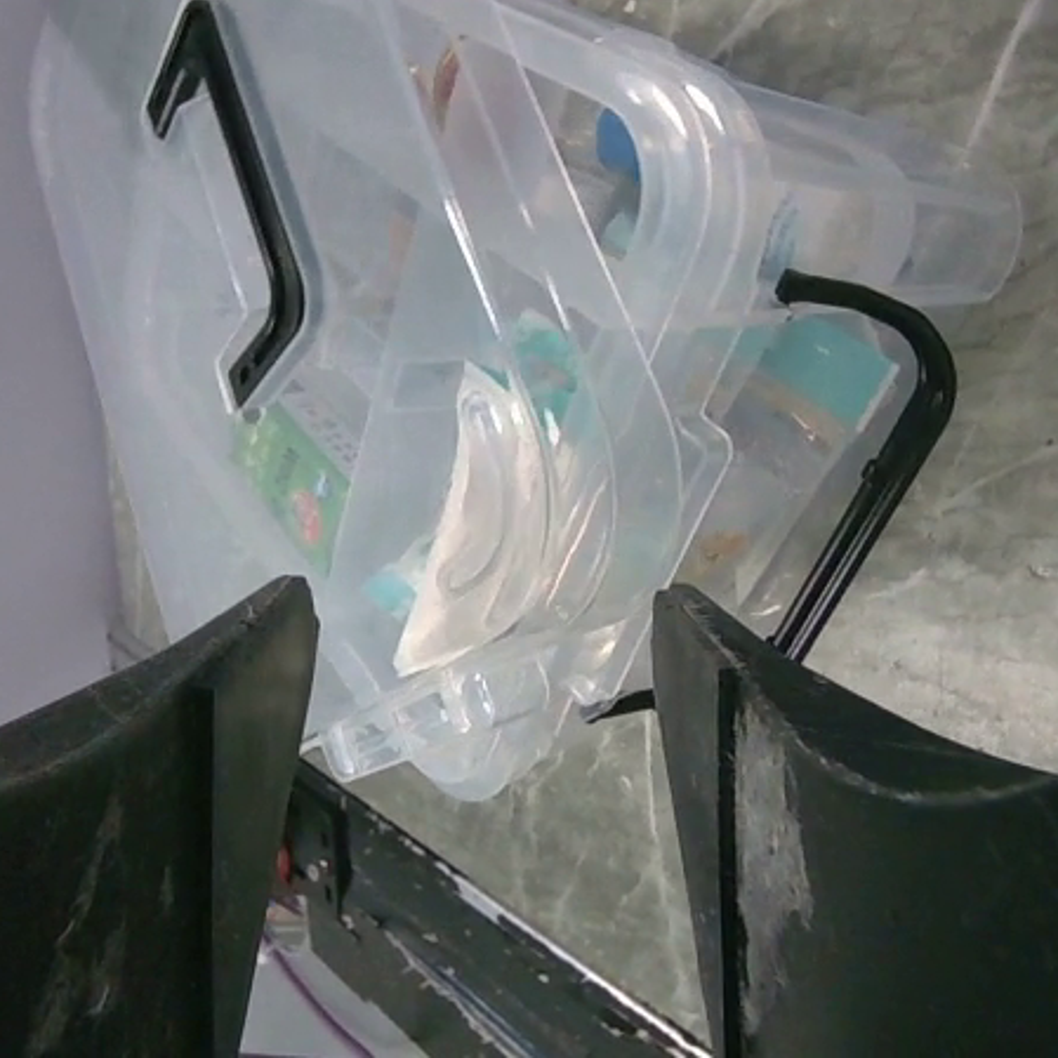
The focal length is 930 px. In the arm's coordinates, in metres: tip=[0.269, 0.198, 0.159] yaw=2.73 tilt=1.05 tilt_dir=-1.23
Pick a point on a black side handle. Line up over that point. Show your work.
Black side handle: pixel (196, 62)
Spot straight below the gripper: (634, 557)
Gap right in the image: about -0.088 m
Gap up in the image: about 0.095 m
Image right, in the arm's axes = (cos(yaw), sin(yaw)) = (cos(2.73), sin(2.73)) = (-0.916, 0.400)
Image up, in the arm's axes = (-sin(yaw), cos(yaw)) = (-0.400, -0.916)
Move = gap right * image right + gap up * image up = -0.088 * (-0.916, 0.400) + 0.095 * (-0.400, -0.916) = (0.043, -0.122) m
Target = tip + move = (0.269, 0.198) + (0.043, -0.122) = (0.312, 0.076) m
Length of the move = sqrt(0.043^2 + (-0.122)^2) = 0.129 m
Lined up before the move (within 0.02 m)? 0.129 >= 0.02, so no
